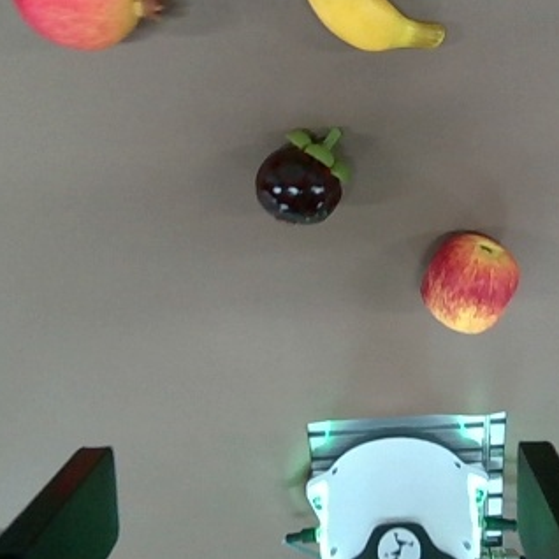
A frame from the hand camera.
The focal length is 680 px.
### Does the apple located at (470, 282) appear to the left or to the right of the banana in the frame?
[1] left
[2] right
[2] right

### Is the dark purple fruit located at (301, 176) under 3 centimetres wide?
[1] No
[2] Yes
[1] No

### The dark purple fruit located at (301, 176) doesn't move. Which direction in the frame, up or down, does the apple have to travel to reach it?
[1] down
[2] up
[2] up

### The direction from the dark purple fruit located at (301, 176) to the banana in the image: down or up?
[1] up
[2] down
[1] up

